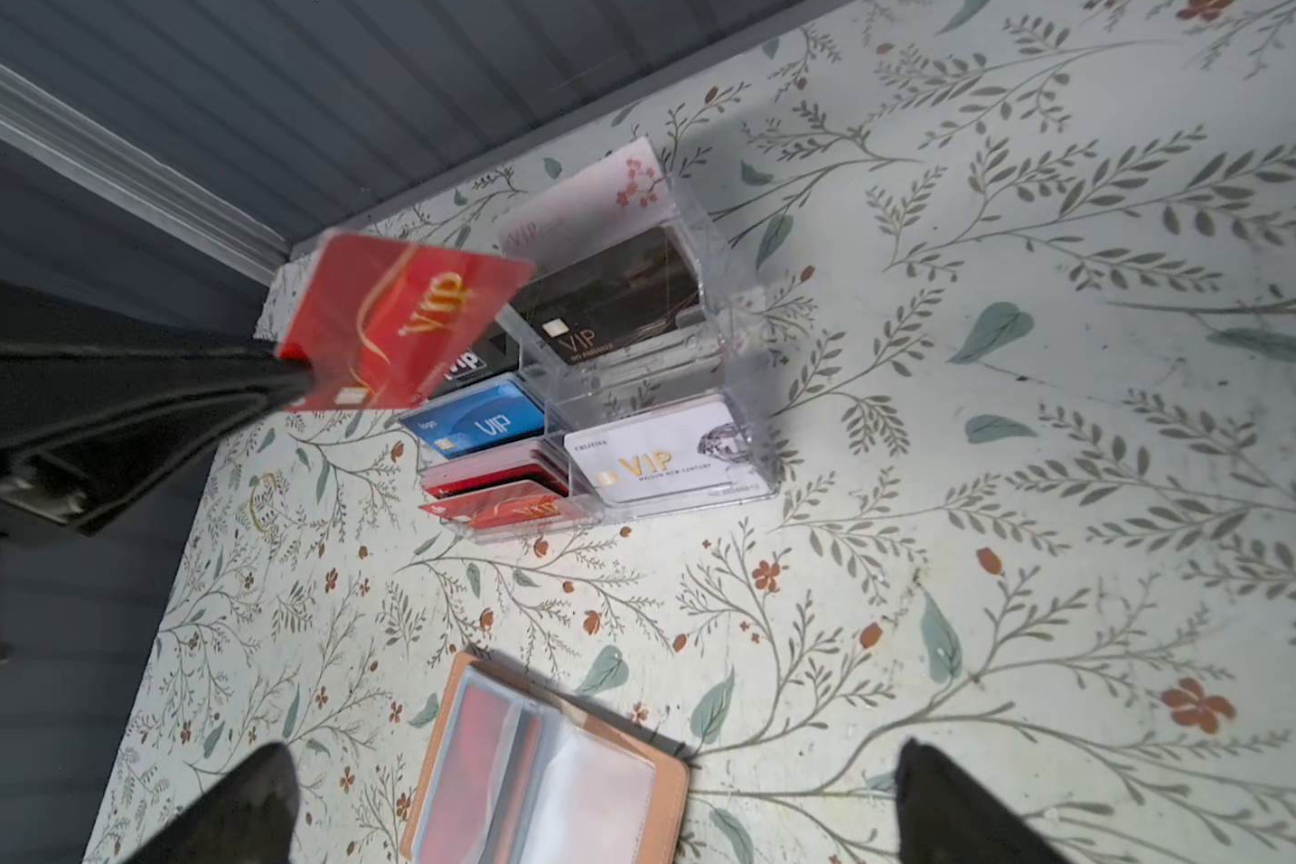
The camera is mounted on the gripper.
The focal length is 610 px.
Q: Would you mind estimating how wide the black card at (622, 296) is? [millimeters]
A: ~47 mm
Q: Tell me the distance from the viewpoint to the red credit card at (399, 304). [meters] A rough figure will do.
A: ~0.16 m
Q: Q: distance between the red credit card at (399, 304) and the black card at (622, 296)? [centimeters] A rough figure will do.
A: ~13 cm
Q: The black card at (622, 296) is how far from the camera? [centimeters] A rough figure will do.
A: ~27 cm
